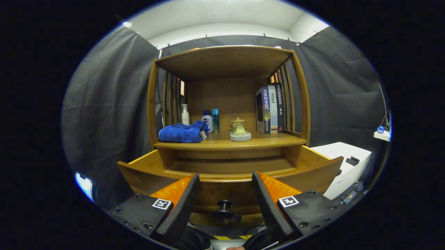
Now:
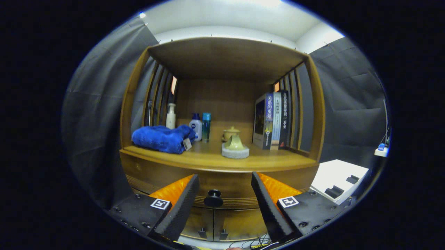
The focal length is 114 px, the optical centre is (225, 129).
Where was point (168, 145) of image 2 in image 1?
[189, 136]
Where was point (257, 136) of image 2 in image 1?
[259, 123]
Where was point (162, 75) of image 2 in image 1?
[172, 81]
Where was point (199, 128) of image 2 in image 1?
[210, 122]
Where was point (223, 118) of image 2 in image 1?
[230, 111]
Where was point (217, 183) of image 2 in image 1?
[229, 159]
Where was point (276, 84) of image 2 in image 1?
[272, 76]
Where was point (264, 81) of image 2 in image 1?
[261, 75]
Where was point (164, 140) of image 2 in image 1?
[186, 134]
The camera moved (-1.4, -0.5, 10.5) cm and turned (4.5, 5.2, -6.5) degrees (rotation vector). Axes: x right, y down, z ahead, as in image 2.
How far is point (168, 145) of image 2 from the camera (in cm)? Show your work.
Match in image 1: (189, 136)
Lens distortion: too large to triangulate
Estimated depth: about 27.1 cm
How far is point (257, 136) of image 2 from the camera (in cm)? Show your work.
Match in image 1: (259, 123)
Lens distortion: small
With the camera's turn undone = (259, 123) rotated by (-4.5, -5.2, 6.5) degrees = (248, 135)
Disparity in x = 248 - 257 = -9 px, too small to triangulate
Estimated depth: about 49.2 cm
